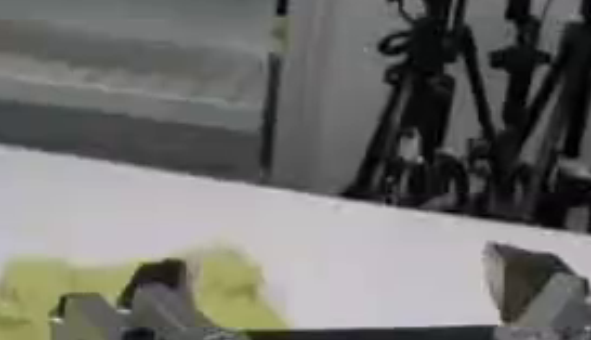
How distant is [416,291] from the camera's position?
48.0cm

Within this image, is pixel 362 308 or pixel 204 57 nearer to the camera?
pixel 362 308

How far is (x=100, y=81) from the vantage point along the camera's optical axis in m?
1.140

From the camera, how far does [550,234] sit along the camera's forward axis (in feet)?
1.914

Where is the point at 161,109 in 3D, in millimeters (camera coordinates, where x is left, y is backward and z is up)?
(199, -1083, 92)

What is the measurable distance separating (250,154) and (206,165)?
3.78 inches

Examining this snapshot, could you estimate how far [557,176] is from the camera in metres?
1.226

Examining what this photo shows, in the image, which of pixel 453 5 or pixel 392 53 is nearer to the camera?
pixel 453 5

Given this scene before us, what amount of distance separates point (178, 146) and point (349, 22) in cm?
44.7

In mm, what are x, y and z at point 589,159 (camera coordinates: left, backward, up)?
(-553, -1318, 20)

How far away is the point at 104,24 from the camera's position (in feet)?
4.756

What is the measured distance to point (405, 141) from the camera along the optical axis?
1162mm

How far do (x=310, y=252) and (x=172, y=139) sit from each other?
100.2 centimetres

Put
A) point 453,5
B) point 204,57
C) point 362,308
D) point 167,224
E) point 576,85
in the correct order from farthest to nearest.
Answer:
point 204,57 > point 576,85 > point 453,5 > point 167,224 > point 362,308

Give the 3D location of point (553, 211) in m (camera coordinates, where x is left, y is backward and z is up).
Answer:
(-0.450, -1.234, -0.071)

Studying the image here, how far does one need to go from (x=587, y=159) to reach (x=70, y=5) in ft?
3.463

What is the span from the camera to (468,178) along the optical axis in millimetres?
1218

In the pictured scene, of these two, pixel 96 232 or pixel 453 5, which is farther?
pixel 453 5

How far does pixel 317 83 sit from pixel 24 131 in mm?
620

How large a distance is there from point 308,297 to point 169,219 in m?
0.138

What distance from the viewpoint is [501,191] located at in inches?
47.80

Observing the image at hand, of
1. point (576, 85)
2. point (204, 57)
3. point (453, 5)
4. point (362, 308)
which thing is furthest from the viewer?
point (204, 57)

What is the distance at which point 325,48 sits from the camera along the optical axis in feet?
5.061
